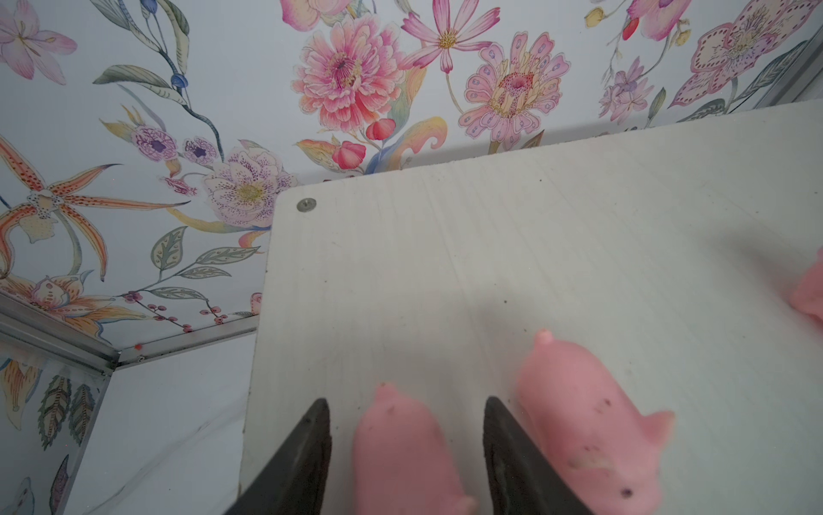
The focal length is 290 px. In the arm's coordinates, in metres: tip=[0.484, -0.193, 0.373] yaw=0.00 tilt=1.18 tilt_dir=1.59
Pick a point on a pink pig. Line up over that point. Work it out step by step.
Pink pig: at (400, 455)
Spot straight below the gripper: (405, 417)
Gap right in the picture ≈ -0.001 m
Gap up in the picture ≈ -0.011 m
Picture right, in the arm's axes = (cos(yaw), sin(yaw)) = (cos(0.00), sin(0.00)) = (1.000, 0.000)
Picture up, in the arm's axes = (-sin(yaw), cos(yaw)) = (0.000, 1.000)
Move = gap right * picture right + gap up * picture up = -0.001 * (1.000, 0.000) + (-0.011) * (0.000, 1.000) = (-0.001, -0.011) m
New position = tip + move = (0.484, -0.193) + (-0.001, -0.011) = (0.483, -0.204) m
Length of the move = sqrt((-0.001)^2 + (-0.011)^2) = 0.011 m
Lined up before the move (within 0.02 m)? 0.011 < 0.02, so yes
